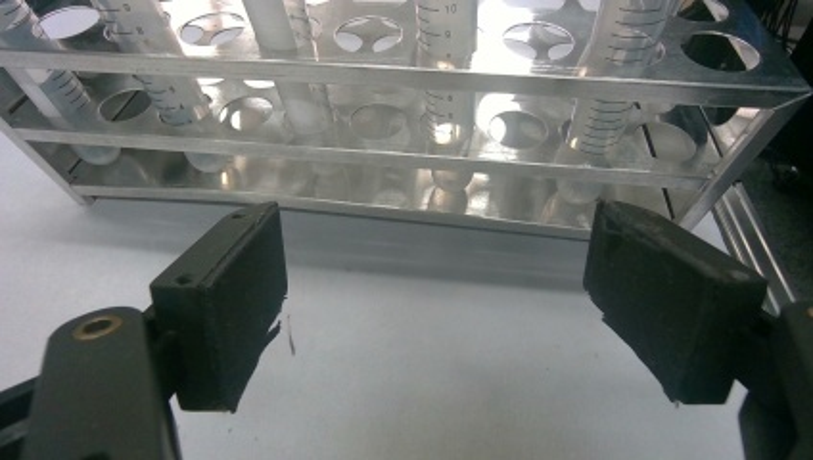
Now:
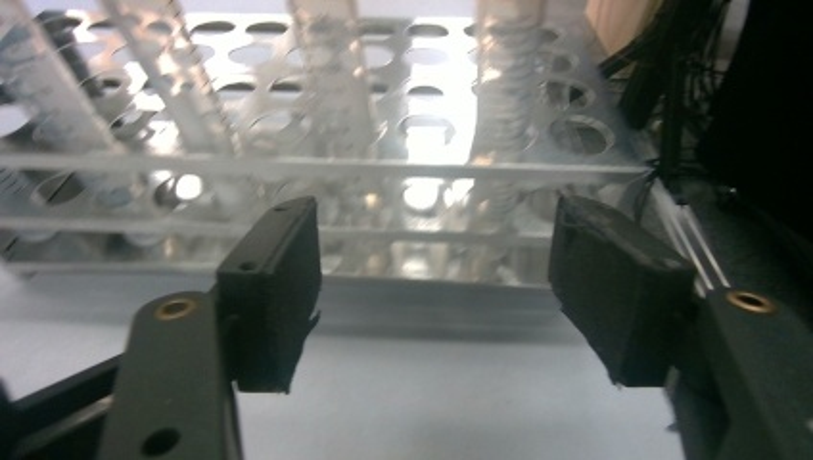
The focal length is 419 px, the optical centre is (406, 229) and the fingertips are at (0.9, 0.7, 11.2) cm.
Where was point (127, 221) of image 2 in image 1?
[191, 140]
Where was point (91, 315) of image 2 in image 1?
[151, 242]
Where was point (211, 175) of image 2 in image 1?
[284, 85]
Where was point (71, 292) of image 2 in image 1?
[132, 218]
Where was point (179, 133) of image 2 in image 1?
[255, 35]
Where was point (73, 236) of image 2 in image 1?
[134, 160]
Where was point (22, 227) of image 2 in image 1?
[85, 144]
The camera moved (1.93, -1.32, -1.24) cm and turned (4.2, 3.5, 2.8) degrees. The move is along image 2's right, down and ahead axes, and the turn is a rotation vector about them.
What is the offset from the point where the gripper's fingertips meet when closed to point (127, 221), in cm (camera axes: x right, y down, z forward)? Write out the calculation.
In image 1: (191, 140)
Lens distortion: small
With the camera's turn undone = (191, 140) rotated by (-4.2, -3.5, -2.8) degrees = (157, 181)
Disparity in y = 181 - 221 = -40 px
Pixels from centre = 181 - 229 = -48 px
Depth = (focal length * move down - pixels from centre * move ahead) / disparity = (419 * (-1.32) - (-48) * (-1.24)) / (-40) = (-553.08 - 59.52) / (-40) = -612.6 / (-40) = 15.3 cm
Right of the camera = (x - centre x) * depth / focal length = (127 - 406) * 15.3 / 419 = -10.2 cm
Down from the camera = (y - centre y) * depth / focal length = (221 - 229) * 15.3 / 419 = -0.3 cm
Offset = (right, down, depth) - fingertips = (-10.2, -0.3, 15.3) - (0.9, 0.7, 11.2) = (-11.1, -1.0, 4.1) cm
Between the fingers? no
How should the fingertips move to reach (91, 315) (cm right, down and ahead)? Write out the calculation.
In image 1: (151, 242)
Lens distortion: small
With the camera's turn undone = (151, 242) rotated by (-4.2, -3.5, -2.8) degrees = (115, 288)
Disparity in y = 288 - 315 = -27 px
Pixels from centre = 288 - 229 = 59 px
Depth = (focal length * move down - pixels from centre * move ahead) / disparity = (419 * (-1.32) - 59 * (-1.24)) / (-27) = (-553.08 - (-73.16)) / (-27) = -479.92 / (-27) = 17.8 cm
Right of the camera: about -13.6 cm
Down from the camera: about 3.7 cm
Offset = (right, down, depth) - fingertips = (-13.6, 3.7, 17.8) - (0.9, 0.7, 11.2) = (-14.5, 3.0, 6.6) cm
Between the fingers? no
